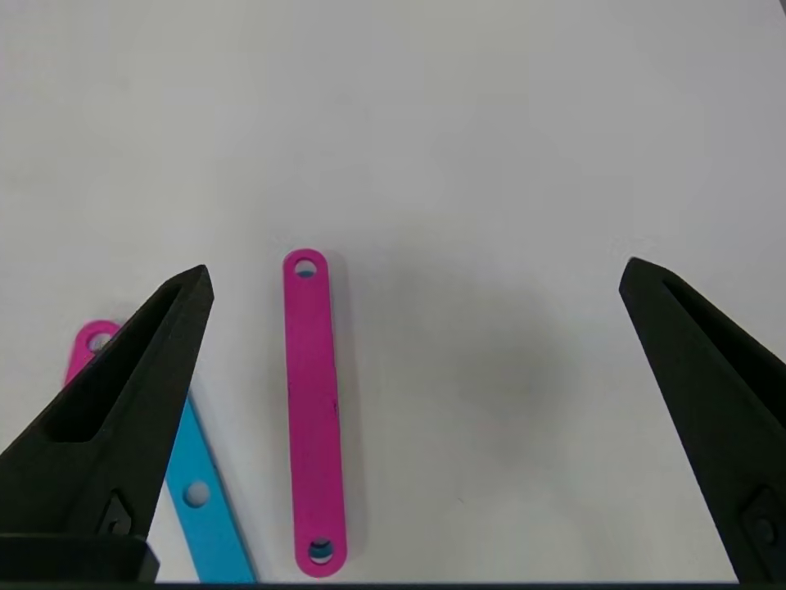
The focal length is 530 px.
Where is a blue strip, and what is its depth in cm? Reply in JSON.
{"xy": [217, 550], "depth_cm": 19.6}
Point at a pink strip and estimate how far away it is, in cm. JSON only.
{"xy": [318, 510], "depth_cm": 20.1}
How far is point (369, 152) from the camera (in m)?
0.265
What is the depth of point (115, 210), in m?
0.243
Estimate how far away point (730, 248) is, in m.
0.266
